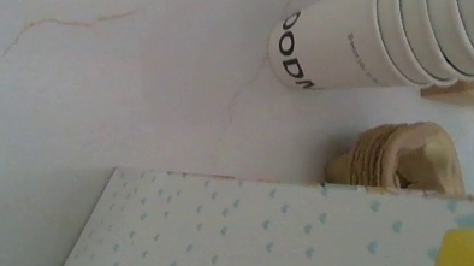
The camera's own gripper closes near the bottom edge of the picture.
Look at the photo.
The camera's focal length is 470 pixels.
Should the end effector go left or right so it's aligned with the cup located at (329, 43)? With the gripper as reference, the cup located at (329, 43) sits to the right.
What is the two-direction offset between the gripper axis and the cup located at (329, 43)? The alignment correction needed for the cup located at (329, 43) in the end effector's frame is 8.9 centimeters right and 4.9 centimeters down.
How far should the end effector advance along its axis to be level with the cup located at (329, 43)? The cup located at (329, 43) lies ahead of the gripper tips, along the gripper axis, by 24.0 centimeters.
